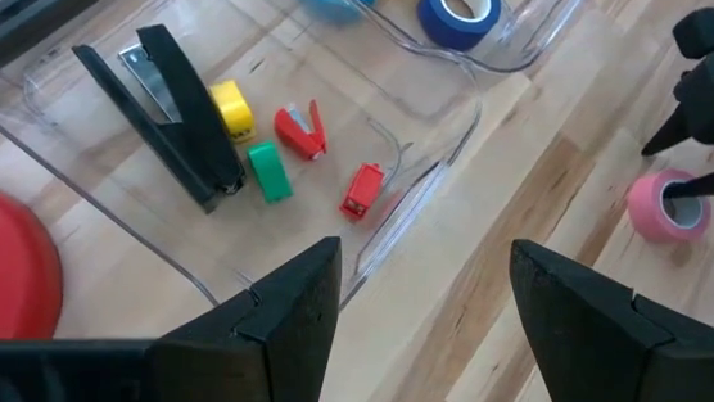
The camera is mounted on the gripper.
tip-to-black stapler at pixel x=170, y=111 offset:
left 0.147 m / up 0.015 m / forward 0.161 m
